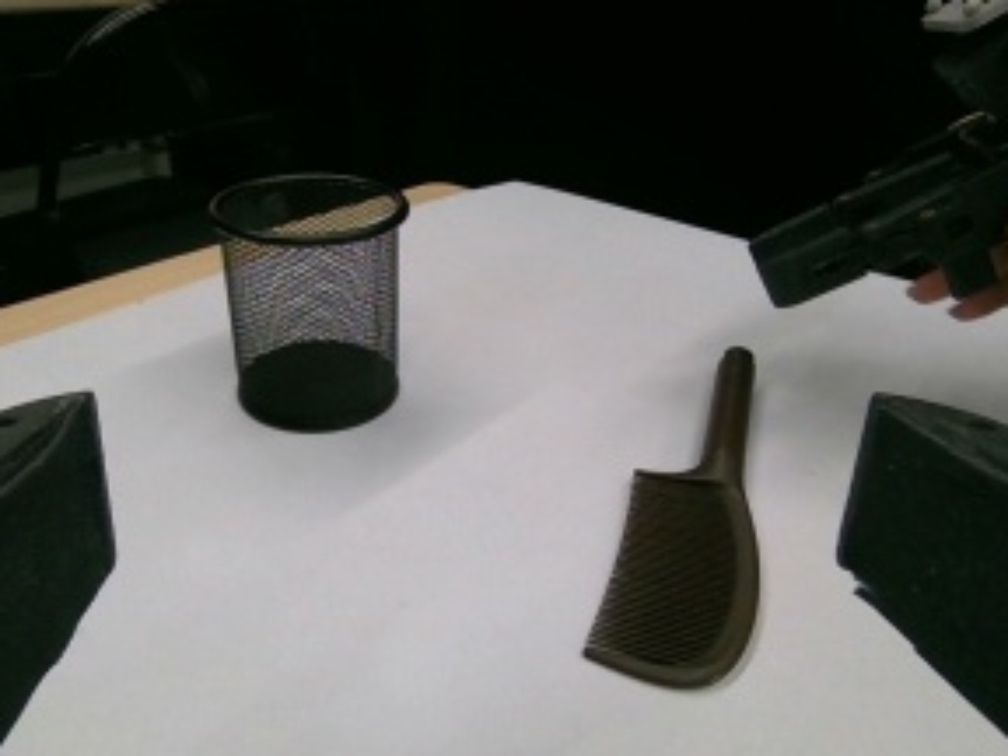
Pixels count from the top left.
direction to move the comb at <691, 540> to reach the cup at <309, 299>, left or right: left
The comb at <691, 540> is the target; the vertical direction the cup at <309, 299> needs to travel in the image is down.
